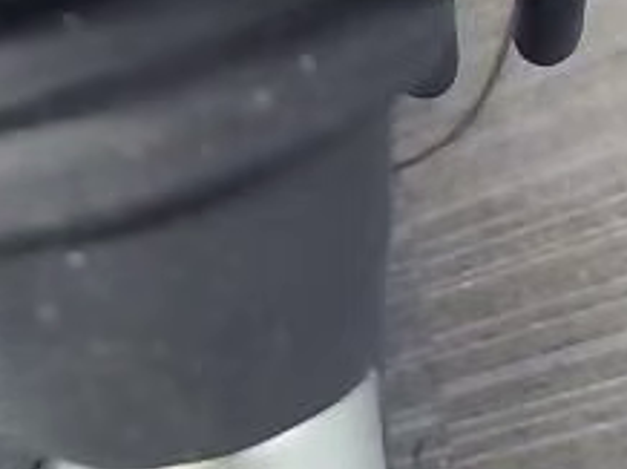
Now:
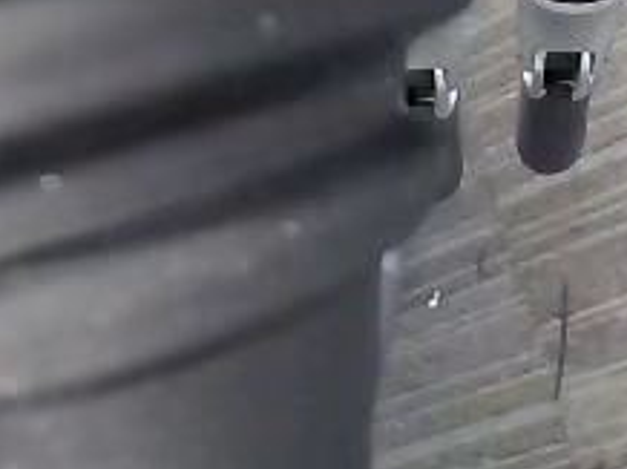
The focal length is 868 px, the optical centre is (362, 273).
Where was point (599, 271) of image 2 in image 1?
out of view
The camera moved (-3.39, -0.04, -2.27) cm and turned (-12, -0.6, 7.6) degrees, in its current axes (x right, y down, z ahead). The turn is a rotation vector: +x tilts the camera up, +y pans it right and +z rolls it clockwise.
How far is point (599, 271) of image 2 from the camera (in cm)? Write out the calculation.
Match in image 1: out of view, so can't triangulate
Depth ≈ 61.3 cm
